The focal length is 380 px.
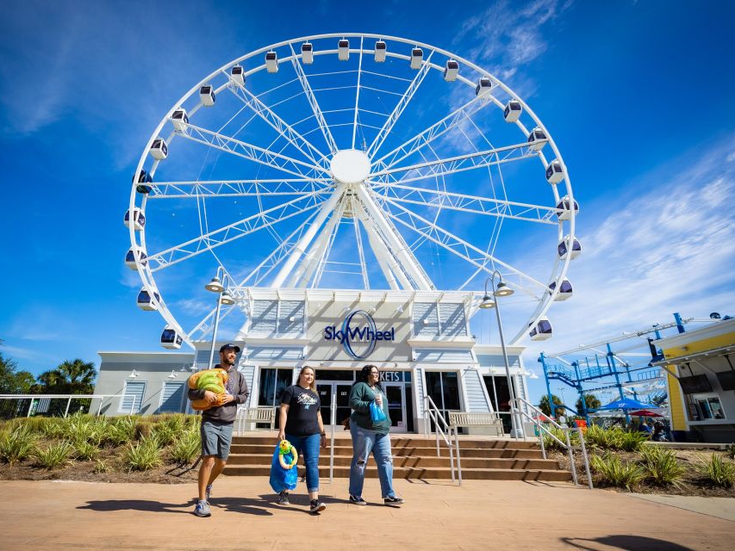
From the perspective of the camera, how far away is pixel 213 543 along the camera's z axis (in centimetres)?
278

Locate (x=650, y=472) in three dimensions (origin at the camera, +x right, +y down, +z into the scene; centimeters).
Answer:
(489, 342, 691)

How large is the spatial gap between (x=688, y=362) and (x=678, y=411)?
2565 mm

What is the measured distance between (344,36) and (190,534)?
73.4ft

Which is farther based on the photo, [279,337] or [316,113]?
[316,113]

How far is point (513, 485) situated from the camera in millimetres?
7000

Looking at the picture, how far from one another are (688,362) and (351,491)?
2023 cm

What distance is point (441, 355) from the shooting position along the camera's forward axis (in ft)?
55.4

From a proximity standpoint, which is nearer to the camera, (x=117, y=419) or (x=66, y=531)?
(x=66, y=531)

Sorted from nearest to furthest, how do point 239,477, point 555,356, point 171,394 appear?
point 239,477 < point 171,394 < point 555,356

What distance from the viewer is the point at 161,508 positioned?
156 inches

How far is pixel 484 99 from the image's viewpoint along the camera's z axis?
19506 millimetres

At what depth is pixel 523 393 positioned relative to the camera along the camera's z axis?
695 inches

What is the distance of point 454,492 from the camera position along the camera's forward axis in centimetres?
601

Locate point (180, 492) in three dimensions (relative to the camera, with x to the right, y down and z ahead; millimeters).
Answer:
(-2607, 3011, 5233)

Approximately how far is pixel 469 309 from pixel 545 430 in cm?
936

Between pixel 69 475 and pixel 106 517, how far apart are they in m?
4.00

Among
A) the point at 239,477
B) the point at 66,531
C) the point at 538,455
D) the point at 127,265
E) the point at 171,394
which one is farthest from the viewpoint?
the point at 171,394

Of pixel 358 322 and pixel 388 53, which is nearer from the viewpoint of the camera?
pixel 358 322

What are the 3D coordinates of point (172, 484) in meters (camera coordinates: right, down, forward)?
(-3.14, 3.36, 6.05)

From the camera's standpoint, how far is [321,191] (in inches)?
756

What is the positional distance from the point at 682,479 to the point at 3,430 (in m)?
12.8

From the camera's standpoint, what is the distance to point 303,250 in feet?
57.8
